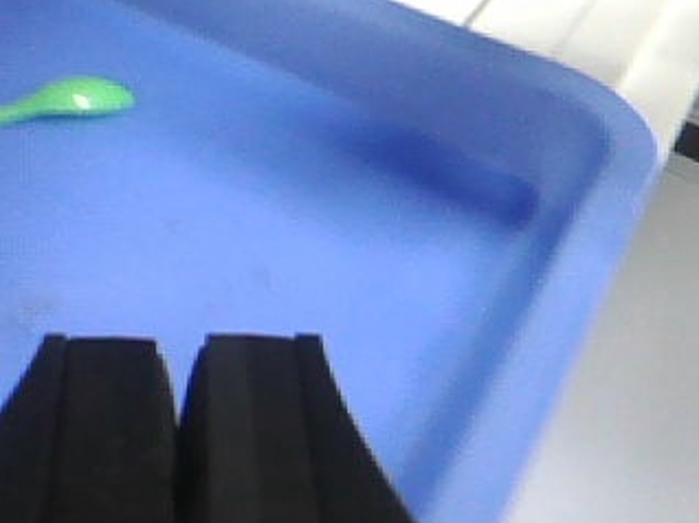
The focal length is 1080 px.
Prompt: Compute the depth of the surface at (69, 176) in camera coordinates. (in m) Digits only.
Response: 0.311

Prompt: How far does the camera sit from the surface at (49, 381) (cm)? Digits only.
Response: 10.3

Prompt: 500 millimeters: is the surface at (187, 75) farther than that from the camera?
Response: No.

